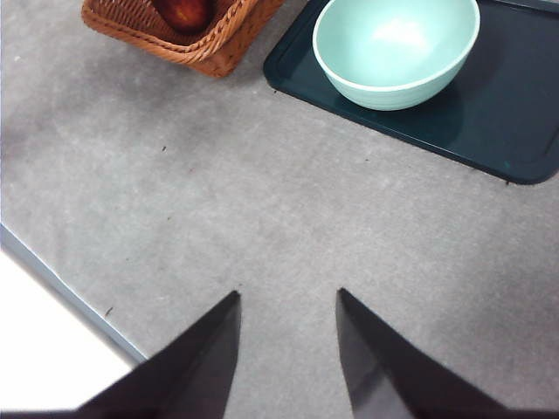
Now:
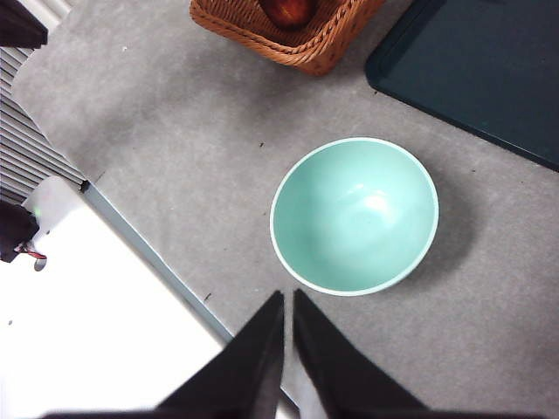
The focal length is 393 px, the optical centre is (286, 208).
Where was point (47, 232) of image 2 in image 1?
out of view
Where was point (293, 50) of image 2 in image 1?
[186, 48]
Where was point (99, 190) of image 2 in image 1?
out of view
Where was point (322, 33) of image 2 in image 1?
[214, 32]
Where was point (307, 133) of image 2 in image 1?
[211, 134]
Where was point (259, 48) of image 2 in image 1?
[153, 48]
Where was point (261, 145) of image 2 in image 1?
[164, 149]
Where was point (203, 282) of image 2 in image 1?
[104, 296]
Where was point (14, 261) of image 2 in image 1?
out of view
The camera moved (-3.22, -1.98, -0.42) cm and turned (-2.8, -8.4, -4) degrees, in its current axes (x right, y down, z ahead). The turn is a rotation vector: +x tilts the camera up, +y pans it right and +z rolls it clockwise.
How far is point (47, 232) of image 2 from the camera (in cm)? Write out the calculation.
In image 1: out of view, so can't triangulate
Depth by eye ≈ 47.2 cm
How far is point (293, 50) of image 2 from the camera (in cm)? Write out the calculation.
In image 1: (186, 48)
Lens distortion: small
Corrected for the turn = (186, 48) rotated by (2.8, 8.4, 4) degrees = (256, 25)
Parallax in x = 256 − 293 = -37 px
Pixels from centre = 256 − 286 = -30 px
Depth = (focal length × move right − pixels from centre × move ahead) ÷ parallax = (393 × (-3.22) − (-30) × (-0.42)) ÷ (-37) = (-1265.46 − 12.6) ÷ (-37) = -1278.06 ÷ (-37) = 34.5 cm
